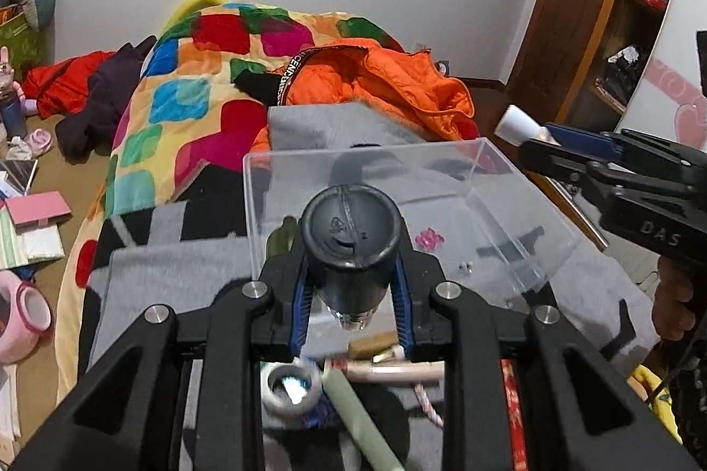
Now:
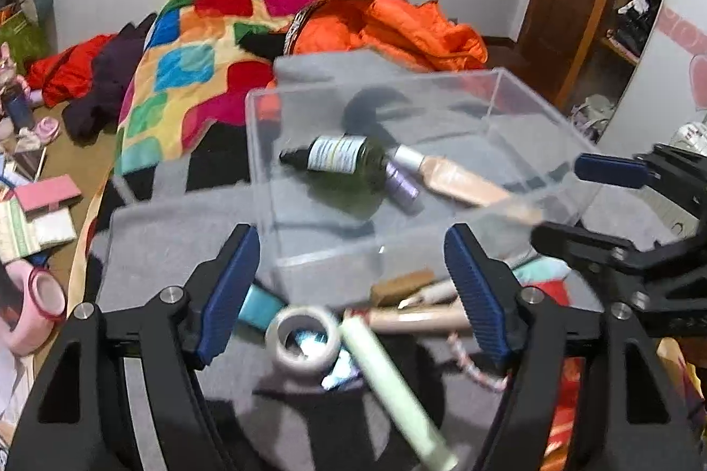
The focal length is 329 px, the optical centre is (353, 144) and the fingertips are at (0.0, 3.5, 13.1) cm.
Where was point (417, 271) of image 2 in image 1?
[391, 329]
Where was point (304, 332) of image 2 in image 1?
[290, 378]
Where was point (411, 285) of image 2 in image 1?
[384, 343]
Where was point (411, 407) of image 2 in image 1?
[380, 444]
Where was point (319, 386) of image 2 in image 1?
[301, 425]
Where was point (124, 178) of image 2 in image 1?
[122, 218]
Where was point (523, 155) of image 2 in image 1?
[500, 219]
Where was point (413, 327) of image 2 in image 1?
[384, 378]
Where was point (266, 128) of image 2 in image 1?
[256, 178]
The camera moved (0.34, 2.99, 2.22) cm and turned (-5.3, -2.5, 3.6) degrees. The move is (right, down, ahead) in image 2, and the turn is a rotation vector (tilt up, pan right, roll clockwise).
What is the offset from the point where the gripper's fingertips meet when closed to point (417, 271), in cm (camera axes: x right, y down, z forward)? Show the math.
Match in image 1: (391, 329)
Lens distortion: too large to triangulate
Depth by eye ≈ 18.9 cm
Right of the camera ≈ 4.0 cm
Down from the camera ≈ 7.8 cm
Offset = (right, down, depth) − fingertips = (4.0, 7.8, 18.9) − (0.0, 3.5, 13.1) = (4.0, 4.3, 5.8) cm
Between the fingers? no
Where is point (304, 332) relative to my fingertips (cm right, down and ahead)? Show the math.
Match in image 1: (290, 378)
Lens distortion: too large to triangulate
Depth by eye ≈ 16.5 cm
Right of the camera ≈ -2.8 cm
Down from the camera ≈ 10.8 cm
Offset = (right, down, depth) − fingertips = (-2.8, 10.8, 16.5) − (0.0, 3.5, 13.1) = (-2.8, 7.3, 3.4) cm
Between the fingers? no
